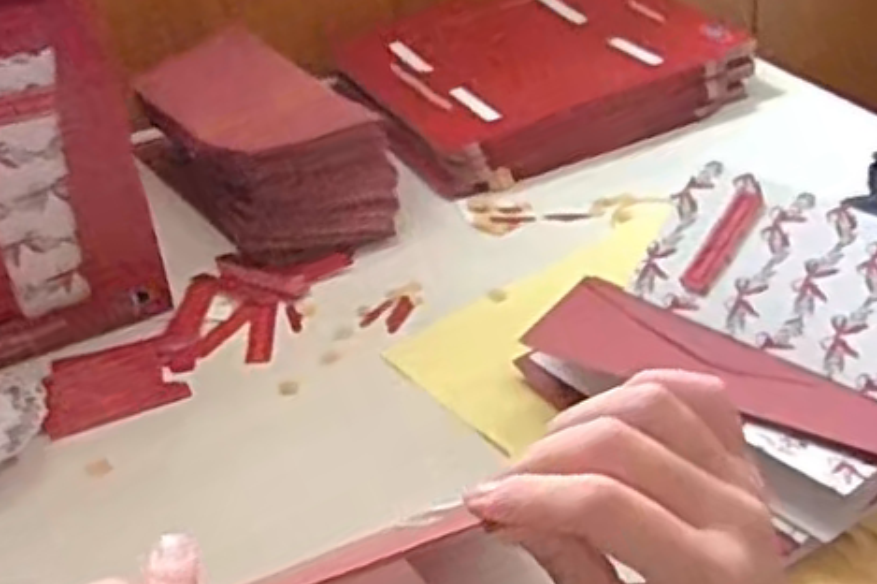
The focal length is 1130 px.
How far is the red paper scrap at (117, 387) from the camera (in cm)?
61.5
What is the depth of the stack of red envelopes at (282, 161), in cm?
74.4
